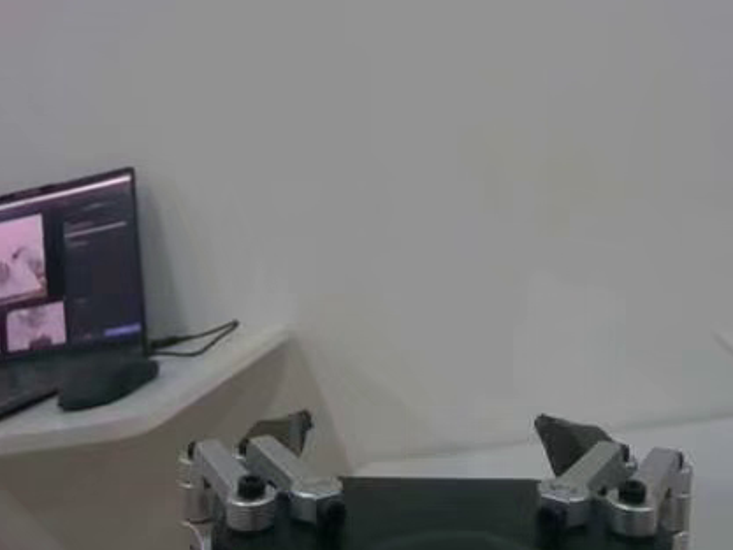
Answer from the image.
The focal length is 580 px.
Q: depth check: point (654, 130) beyond point (406, 429)?
Options: Yes | No
A: No
Q: Estimate the distance from the camera to point (656, 322).
Options: 69.7 cm | 47.8 cm
A: 69.7 cm
Q: Could you tell me how far apart point (406, 429) and point (505, 375) really are?
Options: 15.5 cm | 21.9 cm
A: 15.5 cm
Q: What's the distance from my viewpoint to point (670, 194)?
Options: 68.0 cm | 40.5 cm | 24.1 cm | 114.3 cm
A: 68.0 cm
Q: Camera distance of point (285, 325)?
Options: 158.9 cm | 81.5 cm | 310.0 cm
A: 81.5 cm
